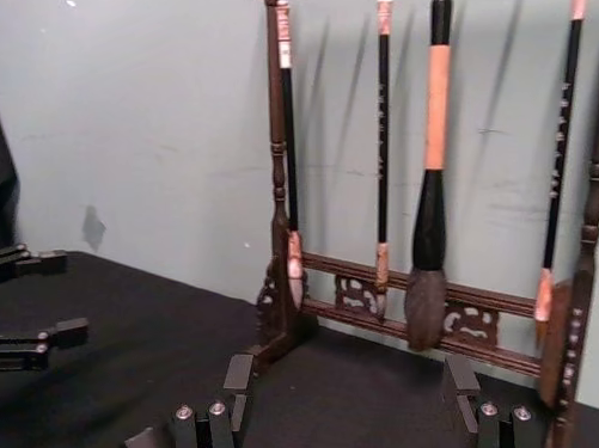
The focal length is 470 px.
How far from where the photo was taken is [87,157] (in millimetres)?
728

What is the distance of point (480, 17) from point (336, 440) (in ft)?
1.102

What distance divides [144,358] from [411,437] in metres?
0.269

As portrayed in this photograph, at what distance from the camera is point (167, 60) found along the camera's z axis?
0.568 m

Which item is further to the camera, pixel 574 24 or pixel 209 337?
pixel 209 337

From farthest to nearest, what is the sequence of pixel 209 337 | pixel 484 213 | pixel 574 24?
pixel 209 337
pixel 484 213
pixel 574 24

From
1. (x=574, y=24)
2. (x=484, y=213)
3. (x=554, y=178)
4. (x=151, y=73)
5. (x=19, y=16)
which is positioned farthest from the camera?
(x=19, y=16)

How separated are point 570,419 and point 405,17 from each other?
0.323 m

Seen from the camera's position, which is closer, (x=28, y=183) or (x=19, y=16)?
(x=19, y=16)

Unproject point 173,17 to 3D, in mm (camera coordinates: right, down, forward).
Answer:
(-143, -237, 543)

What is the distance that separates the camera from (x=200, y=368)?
17.84 inches

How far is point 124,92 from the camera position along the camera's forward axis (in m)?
0.632

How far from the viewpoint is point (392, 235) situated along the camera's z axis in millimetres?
434

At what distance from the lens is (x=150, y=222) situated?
670mm

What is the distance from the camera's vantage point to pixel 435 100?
12.02 inches

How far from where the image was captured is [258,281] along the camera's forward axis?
1.853 ft

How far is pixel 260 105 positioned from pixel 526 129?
268 millimetres

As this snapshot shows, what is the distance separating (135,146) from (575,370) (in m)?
0.570

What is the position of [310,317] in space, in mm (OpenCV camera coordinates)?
(12, 97, 491)

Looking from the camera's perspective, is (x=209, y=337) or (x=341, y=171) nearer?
(x=341, y=171)

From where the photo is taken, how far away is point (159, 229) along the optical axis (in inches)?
26.00

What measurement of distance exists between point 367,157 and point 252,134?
0.144 meters

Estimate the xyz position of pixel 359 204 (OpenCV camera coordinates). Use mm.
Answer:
(58, -19, 453)
